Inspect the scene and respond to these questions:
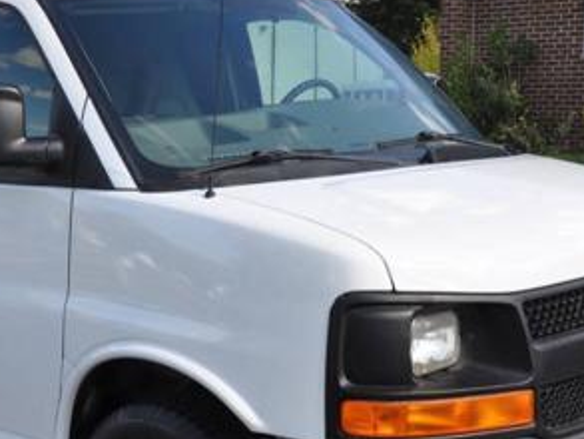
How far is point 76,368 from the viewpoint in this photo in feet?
11.6

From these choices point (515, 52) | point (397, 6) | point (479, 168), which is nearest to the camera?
point (479, 168)

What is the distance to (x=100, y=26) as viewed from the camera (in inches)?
150

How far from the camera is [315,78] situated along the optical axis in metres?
4.27

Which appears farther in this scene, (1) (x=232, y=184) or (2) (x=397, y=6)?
(2) (x=397, y=6)

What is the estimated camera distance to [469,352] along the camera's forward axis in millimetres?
3076

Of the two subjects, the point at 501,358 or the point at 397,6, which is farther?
the point at 397,6

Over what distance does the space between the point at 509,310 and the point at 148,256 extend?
1037mm

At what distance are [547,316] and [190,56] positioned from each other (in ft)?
4.96

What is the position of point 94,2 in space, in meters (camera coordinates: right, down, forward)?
(-0.69, -0.75, 3.90)

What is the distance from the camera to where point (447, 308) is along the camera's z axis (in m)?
3.01

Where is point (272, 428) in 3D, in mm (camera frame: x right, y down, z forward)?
(-54, 564, 3047)

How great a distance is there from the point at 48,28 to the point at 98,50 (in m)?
0.19

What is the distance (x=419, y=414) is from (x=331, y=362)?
26 centimetres

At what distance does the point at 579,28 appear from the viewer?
702 inches

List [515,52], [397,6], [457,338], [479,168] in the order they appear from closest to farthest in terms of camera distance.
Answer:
[457,338] < [479,168] < [515,52] < [397,6]

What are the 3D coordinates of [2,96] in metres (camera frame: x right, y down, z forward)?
(-0.90, -0.39, 3.47)

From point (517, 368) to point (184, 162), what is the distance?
3.85 ft

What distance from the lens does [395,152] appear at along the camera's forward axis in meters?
3.98

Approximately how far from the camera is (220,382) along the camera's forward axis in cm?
313

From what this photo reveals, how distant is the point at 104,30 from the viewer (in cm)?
380

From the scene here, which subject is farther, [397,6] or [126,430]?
[397,6]

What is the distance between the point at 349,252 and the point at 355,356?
0.27 m
